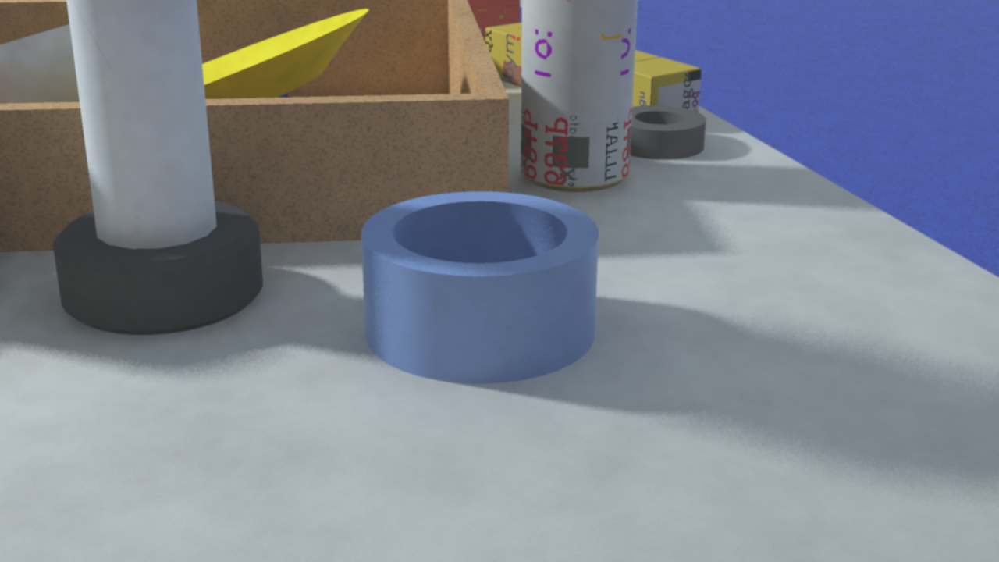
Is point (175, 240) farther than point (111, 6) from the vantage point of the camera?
Yes

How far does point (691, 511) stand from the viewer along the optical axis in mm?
435

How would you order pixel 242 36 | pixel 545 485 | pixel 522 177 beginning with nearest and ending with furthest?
pixel 545 485
pixel 522 177
pixel 242 36

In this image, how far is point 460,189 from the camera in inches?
26.15

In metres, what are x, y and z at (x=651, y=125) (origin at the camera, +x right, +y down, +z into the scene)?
(0.097, -0.099, 0.805)

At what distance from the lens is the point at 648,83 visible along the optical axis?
84.7 centimetres

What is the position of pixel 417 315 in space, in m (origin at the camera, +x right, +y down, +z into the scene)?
(-0.034, 0.014, 0.515)

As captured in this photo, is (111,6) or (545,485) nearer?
(545,485)

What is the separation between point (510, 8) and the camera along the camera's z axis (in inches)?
41.84

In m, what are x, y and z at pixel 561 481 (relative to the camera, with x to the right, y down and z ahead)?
(0.022, 0.072, 0.452)

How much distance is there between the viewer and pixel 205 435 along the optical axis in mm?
480

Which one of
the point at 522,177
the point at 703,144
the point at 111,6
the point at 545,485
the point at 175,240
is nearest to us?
the point at 545,485

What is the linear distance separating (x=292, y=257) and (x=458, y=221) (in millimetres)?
107

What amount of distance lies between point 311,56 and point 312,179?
0.295 ft

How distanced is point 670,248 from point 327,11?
36.9cm

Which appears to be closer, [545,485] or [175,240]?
[545,485]

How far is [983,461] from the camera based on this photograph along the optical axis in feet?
1.53

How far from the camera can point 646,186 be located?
0.75 meters

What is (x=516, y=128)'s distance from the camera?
86.5cm

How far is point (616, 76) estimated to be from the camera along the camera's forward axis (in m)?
0.72

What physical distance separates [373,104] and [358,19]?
109mm

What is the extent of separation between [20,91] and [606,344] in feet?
1.12

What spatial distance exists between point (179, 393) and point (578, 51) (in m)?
0.31
